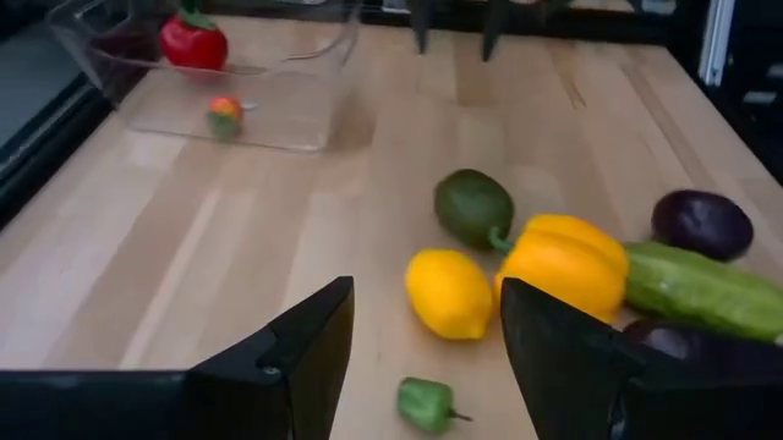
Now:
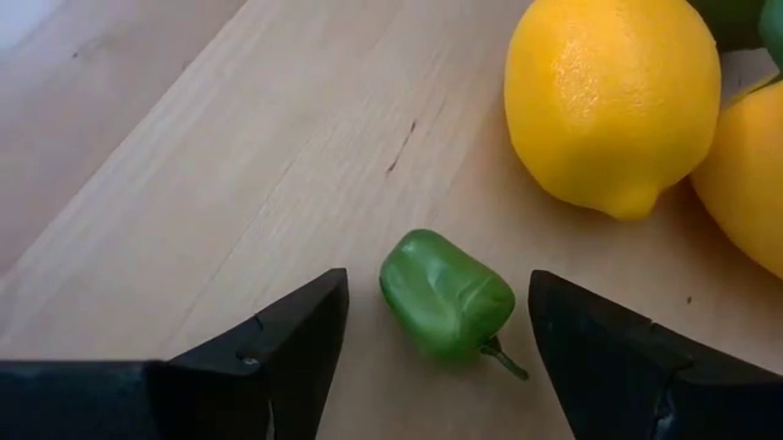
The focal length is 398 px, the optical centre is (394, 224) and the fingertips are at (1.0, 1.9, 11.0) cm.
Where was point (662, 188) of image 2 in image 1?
[484, 321]
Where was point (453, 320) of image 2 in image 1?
[432, 408]
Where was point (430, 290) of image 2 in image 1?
[418, 401]
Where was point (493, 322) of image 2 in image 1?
[449, 402]
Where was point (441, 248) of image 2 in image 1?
[417, 382]
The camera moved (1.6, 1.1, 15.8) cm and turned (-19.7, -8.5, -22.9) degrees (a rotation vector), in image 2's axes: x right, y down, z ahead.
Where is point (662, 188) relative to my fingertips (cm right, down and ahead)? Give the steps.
Match in image 1: (484, 321)
Lens distortion: small
Without the rotation = (484, 321) rotated by (19.7, 8.5, 22.9) degrees = (524, 226)
Disparity in x = 524 - 662 = -138 px
Pixels from centre = 524 - 394 = 130 px
Depth = (focal length * move right - pixels from centre * move ahead) / disparity = (398 * 1.6 - 130 * 15.8) / (-138) = (636.8 - 2054) / (-138) = -1417.2 / (-138) = 10.3 cm
Right of the camera = (x - centre x) * depth / focal length = (662 - 394) * 10.3 / 398 = 6.9 cm
Down from the camera = (y - centre y) * depth / focal length = (188 - 224) * 10.3 / 398 = -0.9 cm
From the fingertips = (right, down, depth) - fingertips = (6.9, -0.9, 10.3) - (1.0, 1.9, 11.0) = (5.9, -2.8, -0.7) cm
Between the fingers? no
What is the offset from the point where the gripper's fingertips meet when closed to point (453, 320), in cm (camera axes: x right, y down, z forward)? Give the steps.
Match in image 1: (432, 408)
Lens distortion: too large to triangulate
Depth: about 9.7 cm
Right of the camera = (x - centre x) * depth / focal length = (453 - 394) * 9.7 / 398 = 1.4 cm
Down from the camera = (y - centre y) * depth / focal length = (320 - 224) * 9.7 / 398 = 2.3 cm
From the fingertips = (right, down, depth) - fingertips = (1.4, 2.3, 9.7) - (1.0, 1.9, 11.0) = (0.4, 0.4, -1.3) cm
Between the fingers? yes
